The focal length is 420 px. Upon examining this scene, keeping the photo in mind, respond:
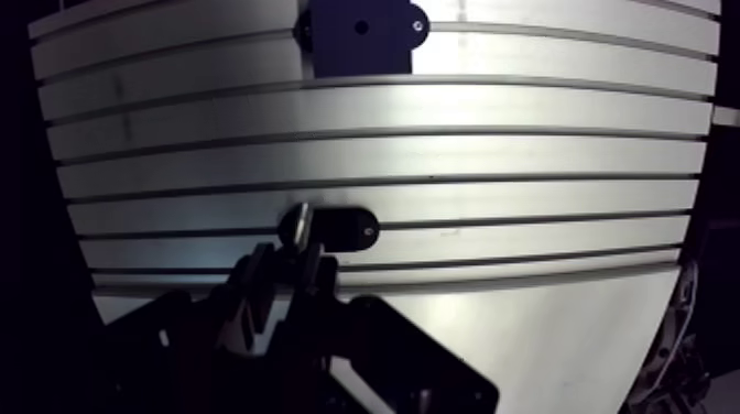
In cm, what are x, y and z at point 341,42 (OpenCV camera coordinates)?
(-1.8, -13.0, 29.4)

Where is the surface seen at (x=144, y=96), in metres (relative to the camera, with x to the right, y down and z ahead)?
(-0.225, -0.124, 0.375)

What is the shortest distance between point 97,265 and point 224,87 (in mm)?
298

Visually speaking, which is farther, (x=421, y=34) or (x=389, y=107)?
(x=389, y=107)

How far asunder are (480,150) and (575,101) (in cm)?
11.4

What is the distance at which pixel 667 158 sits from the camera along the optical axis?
40.0cm

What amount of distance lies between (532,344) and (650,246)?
8.03 inches

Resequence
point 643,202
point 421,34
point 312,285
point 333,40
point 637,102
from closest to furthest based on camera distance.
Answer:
point 312,285
point 333,40
point 421,34
point 637,102
point 643,202

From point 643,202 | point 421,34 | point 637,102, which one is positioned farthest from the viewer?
point 643,202

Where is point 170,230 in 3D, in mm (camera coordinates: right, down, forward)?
(-225, 14, 450)

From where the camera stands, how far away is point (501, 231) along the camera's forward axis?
17.43 inches

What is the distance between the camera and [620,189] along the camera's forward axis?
0.419m

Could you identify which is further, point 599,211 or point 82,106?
point 599,211

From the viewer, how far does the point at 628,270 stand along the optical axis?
464 millimetres

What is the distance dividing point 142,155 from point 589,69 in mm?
473

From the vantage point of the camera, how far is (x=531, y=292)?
467 millimetres

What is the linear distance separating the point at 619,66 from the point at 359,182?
0.988 feet

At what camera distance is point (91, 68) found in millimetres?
362

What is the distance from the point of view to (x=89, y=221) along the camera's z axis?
43.9cm

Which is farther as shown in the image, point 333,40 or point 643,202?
point 643,202

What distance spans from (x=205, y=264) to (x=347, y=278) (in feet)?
0.543

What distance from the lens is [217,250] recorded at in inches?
17.87

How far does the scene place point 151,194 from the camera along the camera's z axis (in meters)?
0.427
